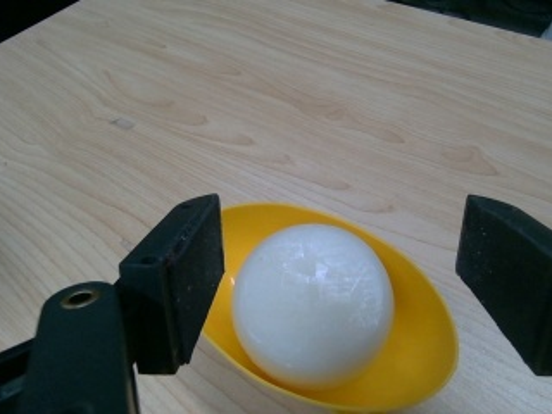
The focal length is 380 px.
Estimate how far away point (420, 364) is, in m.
0.14
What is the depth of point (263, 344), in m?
0.14
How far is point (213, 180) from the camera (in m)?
0.27
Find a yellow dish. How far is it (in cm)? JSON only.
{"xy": [411, 370], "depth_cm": 14.5}
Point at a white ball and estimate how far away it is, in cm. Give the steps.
Location: (311, 297)
Edges: (313, 225), (313, 387)
Span in pixels = 387 - 225 = 162 px
Real span: about 6.3 cm
Distance = focal length * real span / span in pixels = 380 * 6.3 / 162 = 14.8 cm
